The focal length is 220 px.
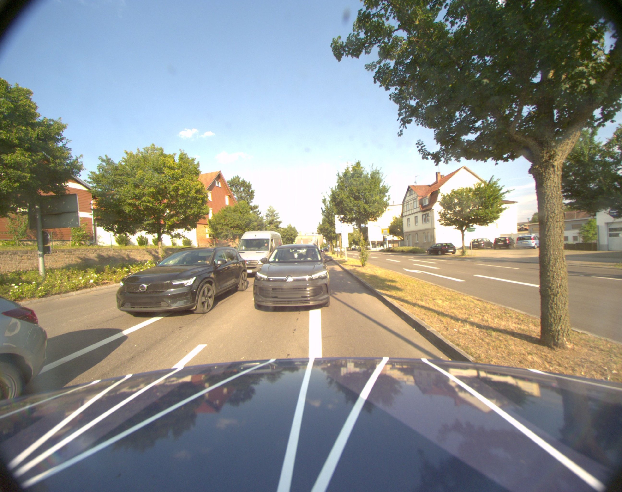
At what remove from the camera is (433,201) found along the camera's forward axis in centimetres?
3335

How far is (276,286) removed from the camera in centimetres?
474

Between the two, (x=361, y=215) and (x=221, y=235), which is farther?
(x=221, y=235)

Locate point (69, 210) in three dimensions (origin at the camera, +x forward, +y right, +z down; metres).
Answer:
(9.25, -10.30, -1.60)

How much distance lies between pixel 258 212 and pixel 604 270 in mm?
42325

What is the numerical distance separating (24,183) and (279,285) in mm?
9333

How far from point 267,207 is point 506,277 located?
1913 inches

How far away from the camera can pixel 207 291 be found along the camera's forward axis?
18.1 ft

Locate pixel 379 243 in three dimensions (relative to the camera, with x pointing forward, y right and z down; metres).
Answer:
(76.46, 23.44, -1.79)

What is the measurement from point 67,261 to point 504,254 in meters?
38.1

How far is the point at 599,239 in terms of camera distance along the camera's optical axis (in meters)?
21.9

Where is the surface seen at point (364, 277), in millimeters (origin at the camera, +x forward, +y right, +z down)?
(10019, 2387, 1345)

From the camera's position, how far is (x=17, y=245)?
623 inches

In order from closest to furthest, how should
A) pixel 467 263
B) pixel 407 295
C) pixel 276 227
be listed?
pixel 407 295
pixel 467 263
pixel 276 227

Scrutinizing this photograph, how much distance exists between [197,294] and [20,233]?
21.7 metres

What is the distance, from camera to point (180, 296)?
4.65m

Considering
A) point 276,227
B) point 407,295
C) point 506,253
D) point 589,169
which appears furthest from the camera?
point 276,227

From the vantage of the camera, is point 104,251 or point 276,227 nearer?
point 104,251

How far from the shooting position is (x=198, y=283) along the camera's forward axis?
16.9 feet

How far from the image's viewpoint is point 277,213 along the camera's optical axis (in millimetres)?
52232

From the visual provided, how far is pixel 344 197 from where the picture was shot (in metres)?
12.0

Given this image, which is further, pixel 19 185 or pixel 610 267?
pixel 610 267

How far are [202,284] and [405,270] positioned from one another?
11.3 m
